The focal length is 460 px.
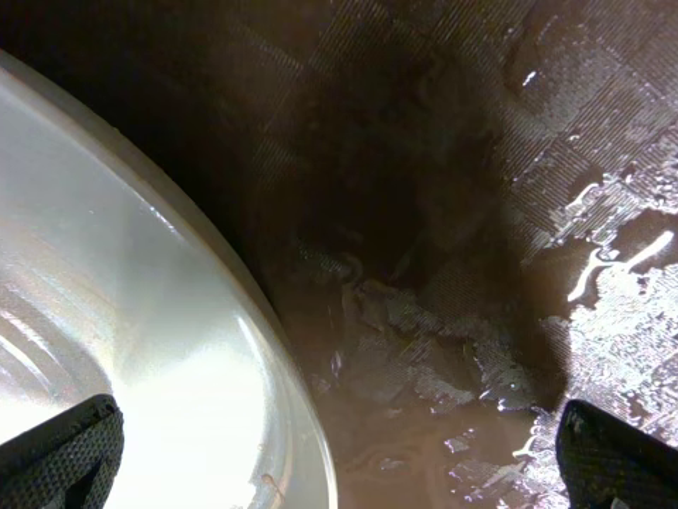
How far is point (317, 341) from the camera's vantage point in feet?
0.312

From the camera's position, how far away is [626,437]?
0.075 m

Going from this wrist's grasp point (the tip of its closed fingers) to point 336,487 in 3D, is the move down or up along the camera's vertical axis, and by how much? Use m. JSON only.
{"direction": "down", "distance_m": 0.026}

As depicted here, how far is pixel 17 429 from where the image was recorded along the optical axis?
0.388 ft

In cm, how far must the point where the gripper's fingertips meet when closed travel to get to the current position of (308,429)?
1.0

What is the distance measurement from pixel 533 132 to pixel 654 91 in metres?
0.018

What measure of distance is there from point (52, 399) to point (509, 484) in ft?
0.377

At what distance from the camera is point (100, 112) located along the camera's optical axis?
75 mm

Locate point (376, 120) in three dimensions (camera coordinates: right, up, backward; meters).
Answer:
(0.006, 0.021, -0.072)

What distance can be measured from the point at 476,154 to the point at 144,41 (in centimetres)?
5.4

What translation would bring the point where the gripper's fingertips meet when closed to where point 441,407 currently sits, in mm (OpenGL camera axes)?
(23, 0, -7)

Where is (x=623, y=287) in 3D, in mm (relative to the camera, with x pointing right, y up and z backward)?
(53, -6, -84)

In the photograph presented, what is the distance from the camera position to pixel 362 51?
0.221 feet

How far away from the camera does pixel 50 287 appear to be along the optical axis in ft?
0.301

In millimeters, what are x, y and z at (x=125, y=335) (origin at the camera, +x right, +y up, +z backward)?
(-45, -17, -96)

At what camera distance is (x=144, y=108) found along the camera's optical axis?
0.242 ft

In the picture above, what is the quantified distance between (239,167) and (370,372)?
0.167ft

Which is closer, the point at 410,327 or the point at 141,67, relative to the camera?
the point at 141,67

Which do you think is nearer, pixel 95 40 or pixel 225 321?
pixel 95 40

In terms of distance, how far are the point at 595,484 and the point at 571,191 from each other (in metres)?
0.053

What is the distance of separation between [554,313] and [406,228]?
1.35 inches

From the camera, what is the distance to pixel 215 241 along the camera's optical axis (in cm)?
8.2

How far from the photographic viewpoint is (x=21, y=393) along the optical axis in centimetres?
11.1

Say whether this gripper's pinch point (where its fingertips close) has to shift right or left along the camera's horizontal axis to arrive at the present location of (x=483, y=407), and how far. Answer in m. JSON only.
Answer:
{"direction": "right", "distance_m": 0.033}

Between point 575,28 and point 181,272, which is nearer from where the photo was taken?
point 575,28
